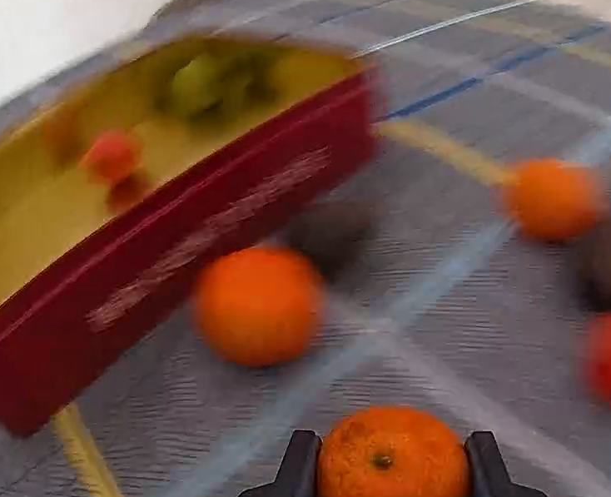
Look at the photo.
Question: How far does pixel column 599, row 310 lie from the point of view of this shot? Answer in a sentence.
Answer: I'd estimate 16.7 cm.

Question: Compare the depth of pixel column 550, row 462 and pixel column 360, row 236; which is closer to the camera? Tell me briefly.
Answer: Going with pixel column 550, row 462.

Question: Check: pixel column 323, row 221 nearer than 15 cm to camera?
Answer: No

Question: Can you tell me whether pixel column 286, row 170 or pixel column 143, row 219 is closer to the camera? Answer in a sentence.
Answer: Pixel column 143, row 219 is nearer.

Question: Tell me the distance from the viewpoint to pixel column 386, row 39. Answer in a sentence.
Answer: Pixel column 386, row 39 sits about 41.5 cm away.

